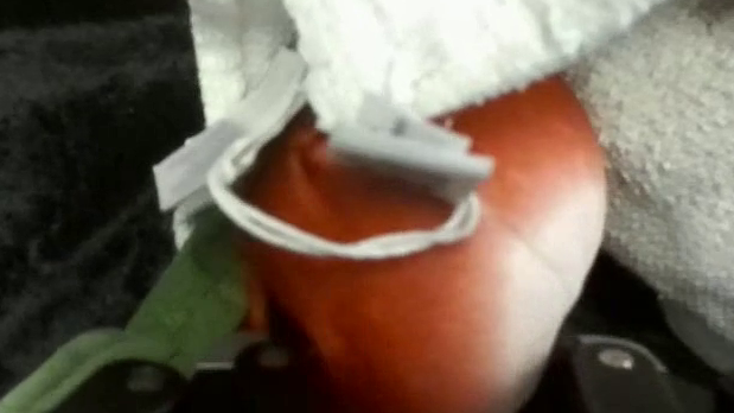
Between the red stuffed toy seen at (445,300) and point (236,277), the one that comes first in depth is the red stuffed toy seen at (445,300).
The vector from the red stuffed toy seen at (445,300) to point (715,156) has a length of 7 cm.
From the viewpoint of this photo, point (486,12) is 12 cm away.
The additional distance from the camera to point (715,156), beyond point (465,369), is 4 cm.
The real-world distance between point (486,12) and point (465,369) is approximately 5 cm.
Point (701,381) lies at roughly 21 cm from the camera.
